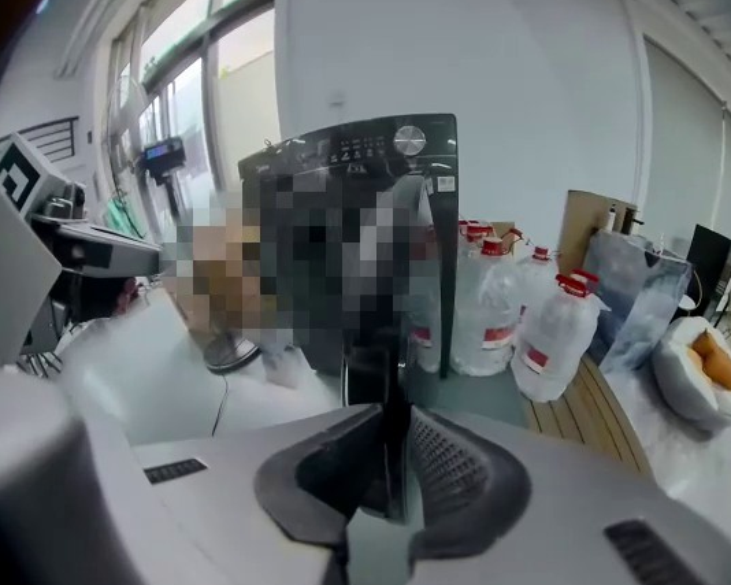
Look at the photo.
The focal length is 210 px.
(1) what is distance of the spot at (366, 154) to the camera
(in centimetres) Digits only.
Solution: 42.4
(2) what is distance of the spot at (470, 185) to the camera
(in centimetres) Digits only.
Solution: 102.8
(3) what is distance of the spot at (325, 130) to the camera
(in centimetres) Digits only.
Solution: 42.2
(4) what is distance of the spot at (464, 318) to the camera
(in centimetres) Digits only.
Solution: 64.0
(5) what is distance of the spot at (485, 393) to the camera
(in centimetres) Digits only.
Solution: 67.1
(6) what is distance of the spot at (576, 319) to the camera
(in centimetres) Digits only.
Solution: 46.8
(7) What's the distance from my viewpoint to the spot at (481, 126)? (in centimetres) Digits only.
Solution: 85.3
